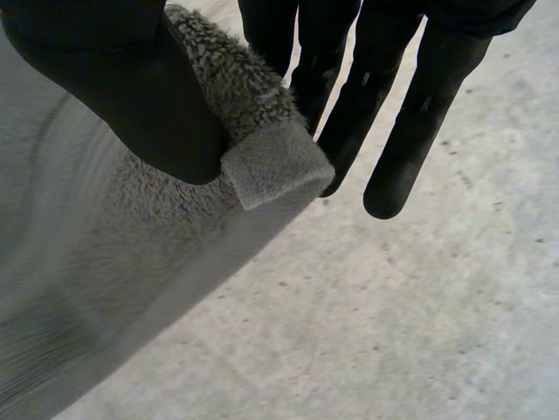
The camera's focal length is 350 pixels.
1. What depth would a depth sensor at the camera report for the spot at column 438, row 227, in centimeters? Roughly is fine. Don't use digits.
fifty-four centimetres
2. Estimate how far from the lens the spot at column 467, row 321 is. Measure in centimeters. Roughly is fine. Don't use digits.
fifty-one centimetres
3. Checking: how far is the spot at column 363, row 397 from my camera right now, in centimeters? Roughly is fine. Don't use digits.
forty-nine centimetres
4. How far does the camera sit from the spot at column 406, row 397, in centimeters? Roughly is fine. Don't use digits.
forty-nine centimetres
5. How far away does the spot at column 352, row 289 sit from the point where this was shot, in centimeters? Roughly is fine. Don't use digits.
fifty-two centimetres
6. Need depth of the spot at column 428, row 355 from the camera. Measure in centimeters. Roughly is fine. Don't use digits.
fifty centimetres
